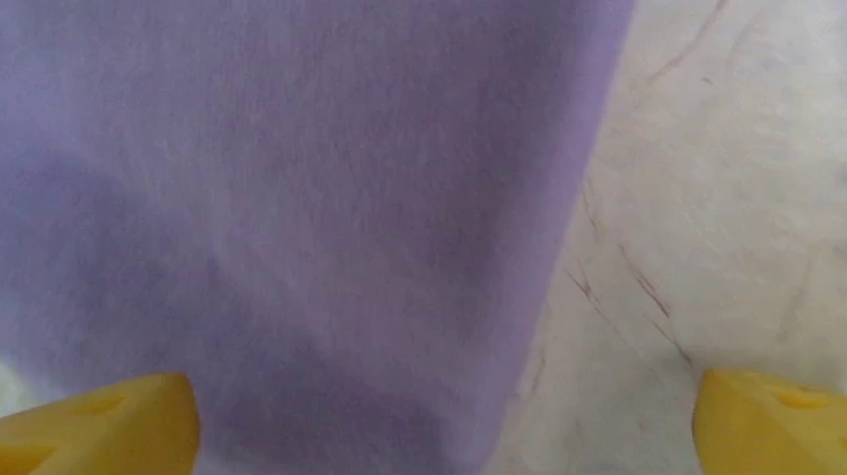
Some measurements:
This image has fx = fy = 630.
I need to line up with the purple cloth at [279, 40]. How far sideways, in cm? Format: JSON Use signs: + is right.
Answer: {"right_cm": -2.7}
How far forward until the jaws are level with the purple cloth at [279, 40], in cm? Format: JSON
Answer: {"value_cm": 3.5}
